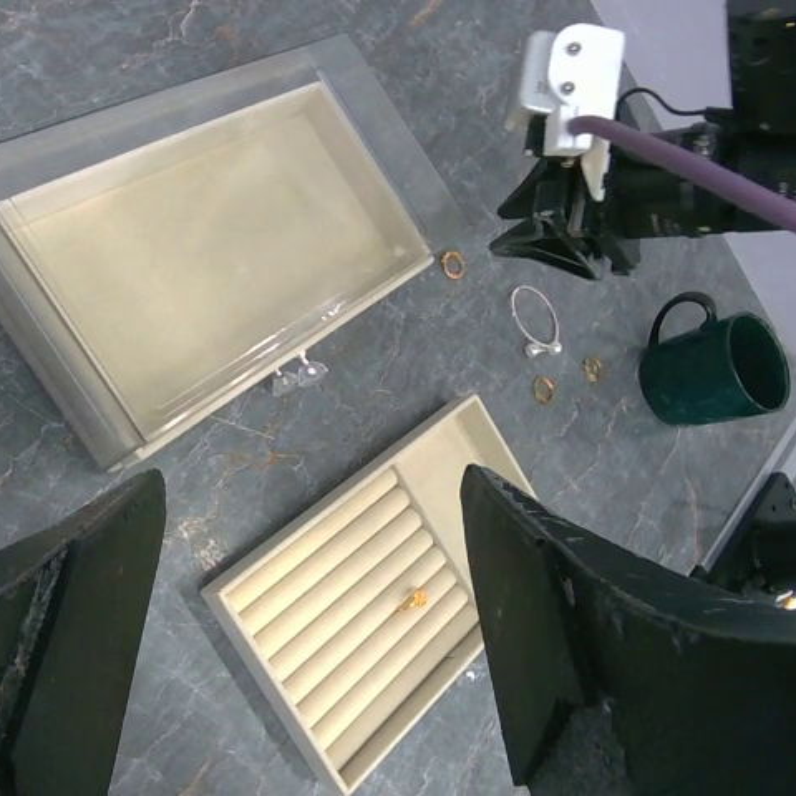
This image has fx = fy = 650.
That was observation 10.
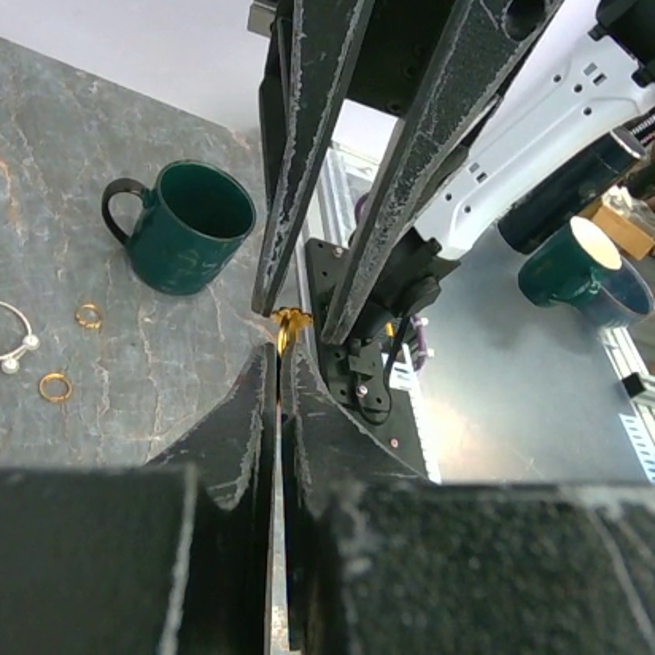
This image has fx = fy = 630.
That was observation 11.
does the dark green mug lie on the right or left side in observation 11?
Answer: left
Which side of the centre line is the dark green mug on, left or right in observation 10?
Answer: right
